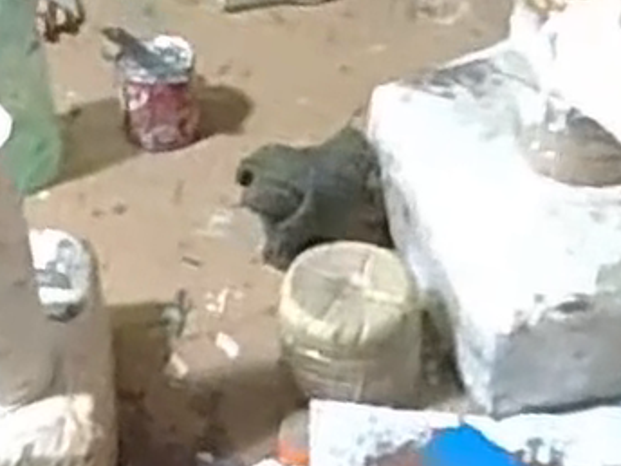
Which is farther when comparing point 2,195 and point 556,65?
point 556,65

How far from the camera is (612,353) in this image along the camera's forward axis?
2.826 feet

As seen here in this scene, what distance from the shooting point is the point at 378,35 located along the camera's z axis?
122.8 centimetres

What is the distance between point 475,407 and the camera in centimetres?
88.4

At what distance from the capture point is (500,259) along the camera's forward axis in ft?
2.817

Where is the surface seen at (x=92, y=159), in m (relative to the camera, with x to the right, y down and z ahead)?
(-0.183, -0.062, 1.091)

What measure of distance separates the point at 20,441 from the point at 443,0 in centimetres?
71.9

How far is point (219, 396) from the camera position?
2.928 ft

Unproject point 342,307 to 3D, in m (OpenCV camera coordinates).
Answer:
(0.020, 0.048, 0.838)

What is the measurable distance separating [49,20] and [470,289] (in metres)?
0.550

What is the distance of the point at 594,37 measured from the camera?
2.857ft

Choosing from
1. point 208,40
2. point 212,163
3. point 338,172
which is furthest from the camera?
point 208,40

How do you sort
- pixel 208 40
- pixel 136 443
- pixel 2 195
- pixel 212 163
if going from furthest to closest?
pixel 208 40, pixel 212 163, pixel 136 443, pixel 2 195

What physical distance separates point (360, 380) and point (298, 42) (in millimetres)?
461

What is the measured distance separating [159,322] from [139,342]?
0.082 ft

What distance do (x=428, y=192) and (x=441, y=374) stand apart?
0.416ft

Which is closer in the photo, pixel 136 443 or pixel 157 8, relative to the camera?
pixel 136 443

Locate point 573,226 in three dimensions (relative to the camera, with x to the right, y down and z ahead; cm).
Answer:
(17.0, -0.4, 87.2)

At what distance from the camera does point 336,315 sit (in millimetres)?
837

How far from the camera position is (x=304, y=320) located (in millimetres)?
839

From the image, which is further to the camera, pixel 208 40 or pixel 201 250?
pixel 208 40

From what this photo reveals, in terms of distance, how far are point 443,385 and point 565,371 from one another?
93 mm

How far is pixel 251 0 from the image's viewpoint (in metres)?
1.251
